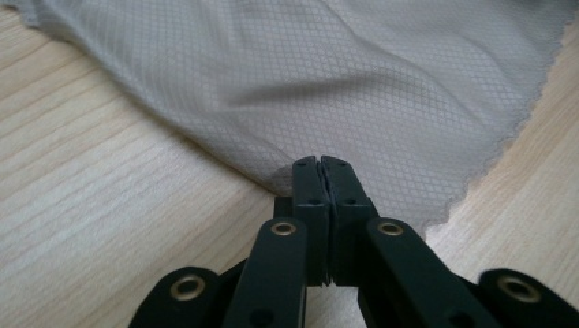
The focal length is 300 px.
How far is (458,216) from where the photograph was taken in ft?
0.394

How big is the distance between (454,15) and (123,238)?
18.5 centimetres

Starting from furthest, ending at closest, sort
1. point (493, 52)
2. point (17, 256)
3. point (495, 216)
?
point (493, 52) > point (495, 216) > point (17, 256)

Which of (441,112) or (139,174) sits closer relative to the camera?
(139,174)

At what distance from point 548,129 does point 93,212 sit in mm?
199

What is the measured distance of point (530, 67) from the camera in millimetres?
152

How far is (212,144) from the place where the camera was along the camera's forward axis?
0.112m

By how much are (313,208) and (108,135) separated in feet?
0.281

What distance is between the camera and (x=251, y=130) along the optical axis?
0.120m

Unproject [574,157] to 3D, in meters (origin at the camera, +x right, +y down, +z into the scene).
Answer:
(0.133, -0.003, 0.138)

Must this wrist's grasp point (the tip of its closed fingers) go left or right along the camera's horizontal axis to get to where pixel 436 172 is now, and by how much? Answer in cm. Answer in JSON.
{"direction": "right", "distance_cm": 5.2}

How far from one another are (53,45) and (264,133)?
93 mm

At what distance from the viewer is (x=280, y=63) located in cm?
13.2

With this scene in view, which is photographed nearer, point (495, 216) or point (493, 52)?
point (495, 216)

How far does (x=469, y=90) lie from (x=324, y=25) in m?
0.076

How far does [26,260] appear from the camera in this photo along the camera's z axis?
95 mm

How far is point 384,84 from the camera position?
13.5 centimetres

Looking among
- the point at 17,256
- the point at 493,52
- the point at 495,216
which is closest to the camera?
the point at 17,256

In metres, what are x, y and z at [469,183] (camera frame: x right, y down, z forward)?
(0.076, 0.008, 0.126)

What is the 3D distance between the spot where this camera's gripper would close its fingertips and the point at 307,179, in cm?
2.8

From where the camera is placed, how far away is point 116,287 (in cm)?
9.6

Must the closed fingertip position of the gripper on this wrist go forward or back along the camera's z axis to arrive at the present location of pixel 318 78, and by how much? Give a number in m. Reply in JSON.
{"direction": "forward", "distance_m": 0.018}

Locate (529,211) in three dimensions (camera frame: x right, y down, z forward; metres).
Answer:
(0.102, 0.020, 0.125)

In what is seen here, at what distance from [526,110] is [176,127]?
0.529ft

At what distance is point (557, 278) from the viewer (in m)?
0.118

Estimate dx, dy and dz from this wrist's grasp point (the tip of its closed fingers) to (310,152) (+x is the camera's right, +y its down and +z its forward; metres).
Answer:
(-0.001, -0.012, 0.004)

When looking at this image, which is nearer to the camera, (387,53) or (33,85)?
(33,85)
